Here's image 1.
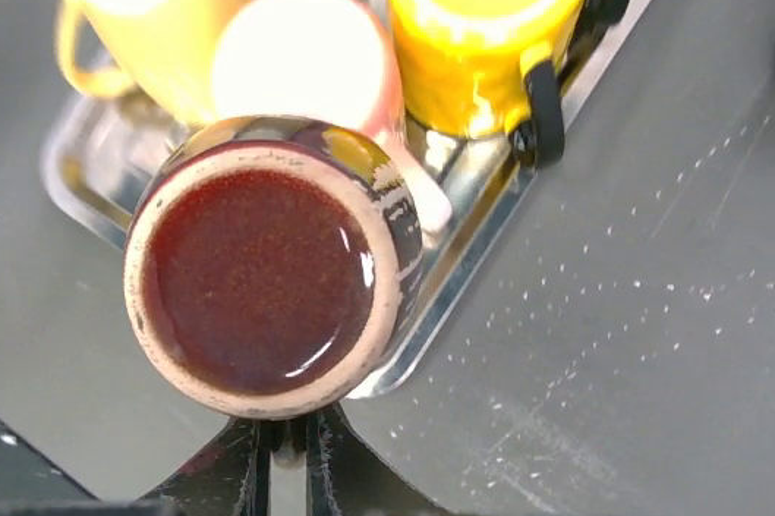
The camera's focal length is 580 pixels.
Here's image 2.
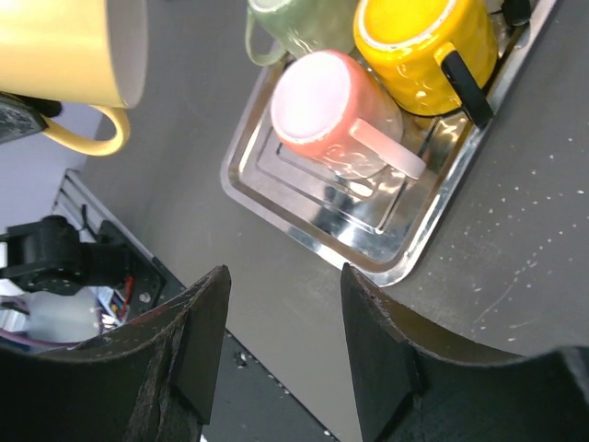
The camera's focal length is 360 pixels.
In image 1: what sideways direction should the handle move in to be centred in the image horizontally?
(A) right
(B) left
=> B
